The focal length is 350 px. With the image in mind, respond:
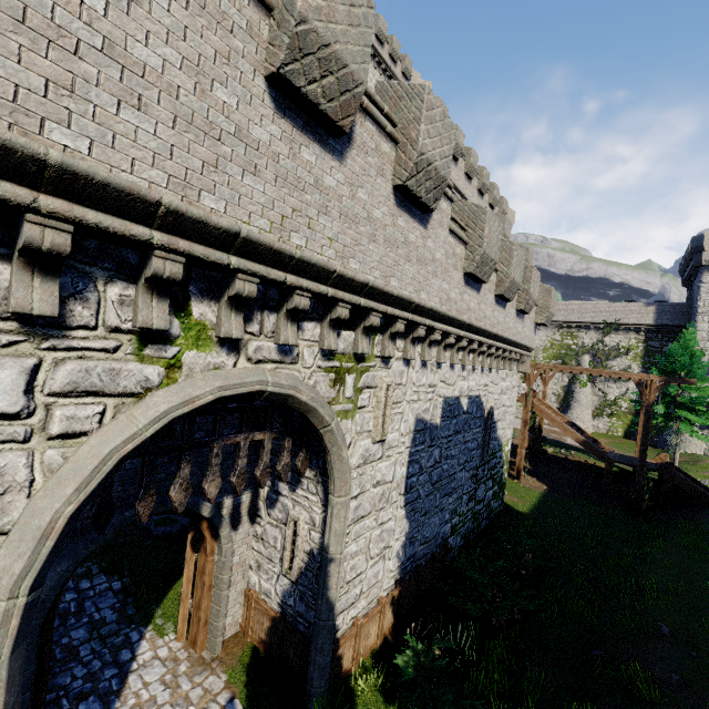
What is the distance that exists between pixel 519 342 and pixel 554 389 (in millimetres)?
37434

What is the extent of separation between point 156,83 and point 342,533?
24.2 feet

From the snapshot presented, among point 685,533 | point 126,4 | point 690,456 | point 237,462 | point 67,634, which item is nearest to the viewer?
point 126,4

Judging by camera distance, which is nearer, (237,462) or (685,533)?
(237,462)

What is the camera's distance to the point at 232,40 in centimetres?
399

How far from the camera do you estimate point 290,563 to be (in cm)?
796

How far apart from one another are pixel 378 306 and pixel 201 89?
4.21 metres

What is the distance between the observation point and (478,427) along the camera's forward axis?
13.9 meters

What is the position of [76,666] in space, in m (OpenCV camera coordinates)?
(-5.77, 6.48, 7.37)

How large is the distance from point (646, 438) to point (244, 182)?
24297mm

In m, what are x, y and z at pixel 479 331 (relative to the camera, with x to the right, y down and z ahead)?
(4.08, -0.74, 11.61)

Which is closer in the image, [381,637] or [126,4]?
[126,4]

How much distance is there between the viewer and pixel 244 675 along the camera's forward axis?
25.0 feet

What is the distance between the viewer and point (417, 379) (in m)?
9.48

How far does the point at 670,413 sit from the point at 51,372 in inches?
1323

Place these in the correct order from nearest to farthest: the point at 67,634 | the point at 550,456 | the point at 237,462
1. the point at 237,462
2. the point at 67,634
3. the point at 550,456

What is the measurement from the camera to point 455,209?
10156mm

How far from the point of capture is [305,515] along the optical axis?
25.6 feet

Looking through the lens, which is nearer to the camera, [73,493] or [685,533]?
[73,493]

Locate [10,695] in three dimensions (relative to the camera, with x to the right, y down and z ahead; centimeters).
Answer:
(-318, 315, 328)

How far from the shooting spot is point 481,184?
2948 centimetres

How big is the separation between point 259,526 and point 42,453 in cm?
621

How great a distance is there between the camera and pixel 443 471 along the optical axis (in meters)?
11.6
